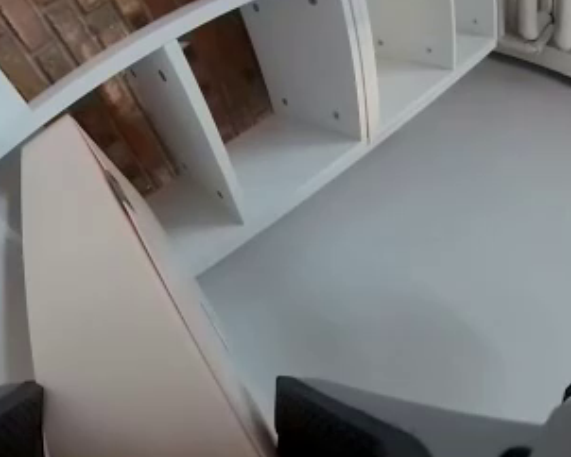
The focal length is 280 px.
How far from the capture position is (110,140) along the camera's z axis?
491mm

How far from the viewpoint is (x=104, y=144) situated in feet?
1.592

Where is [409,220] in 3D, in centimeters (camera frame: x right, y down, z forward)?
(33.6, -2.4, 81.4)

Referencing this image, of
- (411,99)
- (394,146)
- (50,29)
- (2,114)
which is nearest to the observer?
(2,114)

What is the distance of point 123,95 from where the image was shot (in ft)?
1.542

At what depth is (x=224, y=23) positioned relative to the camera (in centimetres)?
53.7

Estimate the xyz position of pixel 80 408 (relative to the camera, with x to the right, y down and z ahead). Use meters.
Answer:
(-0.063, 0.062, 0.066)

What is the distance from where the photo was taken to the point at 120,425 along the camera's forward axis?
0.217 ft

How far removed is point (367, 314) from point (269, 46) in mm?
579

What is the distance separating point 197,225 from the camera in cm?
43.2

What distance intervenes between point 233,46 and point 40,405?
2.281 ft

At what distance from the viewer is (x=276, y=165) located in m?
0.496

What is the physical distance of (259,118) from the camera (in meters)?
0.716

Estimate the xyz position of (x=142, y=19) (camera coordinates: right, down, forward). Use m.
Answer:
(-0.229, -0.404, 0.427)

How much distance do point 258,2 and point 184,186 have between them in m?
0.349

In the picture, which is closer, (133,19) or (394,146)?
(133,19)

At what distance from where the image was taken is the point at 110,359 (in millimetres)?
78

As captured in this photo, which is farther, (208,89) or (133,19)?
(208,89)

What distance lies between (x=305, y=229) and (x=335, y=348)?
13.53 inches

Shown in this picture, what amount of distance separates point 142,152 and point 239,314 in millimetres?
453

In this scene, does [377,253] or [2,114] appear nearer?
[2,114]

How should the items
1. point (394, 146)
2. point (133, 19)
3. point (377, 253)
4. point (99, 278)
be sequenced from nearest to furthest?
point (99, 278) < point (133, 19) < point (377, 253) < point (394, 146)

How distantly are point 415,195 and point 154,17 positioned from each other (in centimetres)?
79.5
